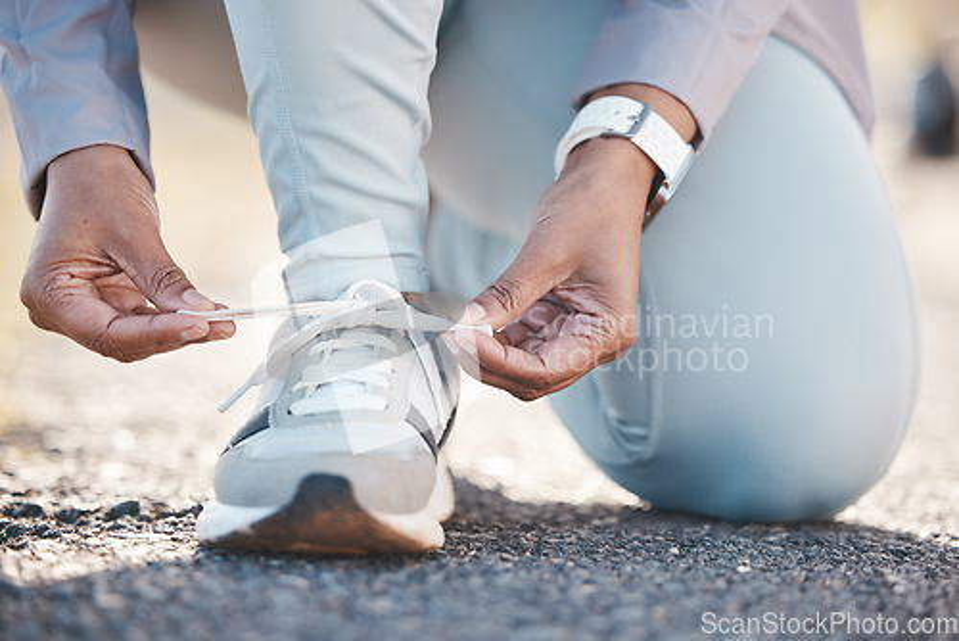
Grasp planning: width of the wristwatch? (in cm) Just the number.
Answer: 5.6
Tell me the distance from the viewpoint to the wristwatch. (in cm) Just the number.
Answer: 63.4
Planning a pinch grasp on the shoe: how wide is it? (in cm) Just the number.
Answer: 9.5
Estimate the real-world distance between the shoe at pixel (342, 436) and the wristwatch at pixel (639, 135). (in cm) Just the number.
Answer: 20.1
